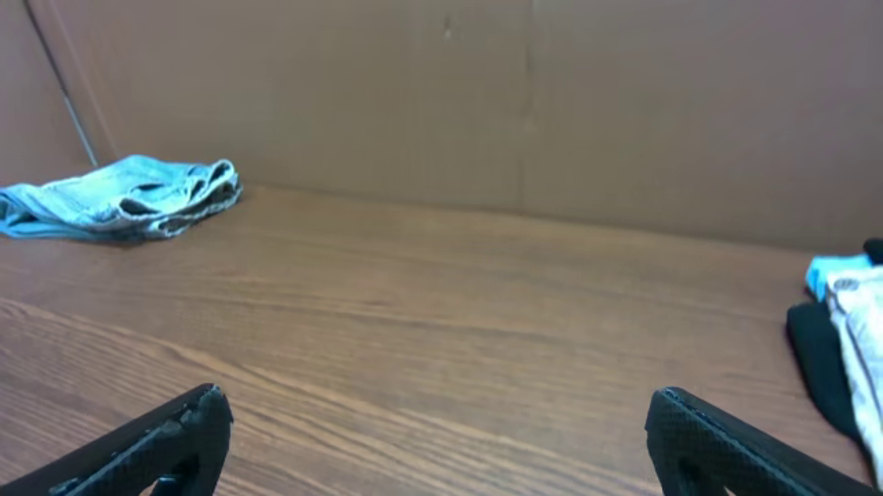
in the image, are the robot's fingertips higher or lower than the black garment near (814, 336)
The robot's fingertips are lower in the image.
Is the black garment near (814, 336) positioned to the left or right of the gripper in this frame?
Going by the photo, right.
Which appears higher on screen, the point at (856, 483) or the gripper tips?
The gripper tips are higher in the camera image.
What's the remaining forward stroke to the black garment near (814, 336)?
Looks like 22.6 centimetres.
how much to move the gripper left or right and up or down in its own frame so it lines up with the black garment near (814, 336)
Shift 30.4 centimetres to the right and 14.5 centimetres down.
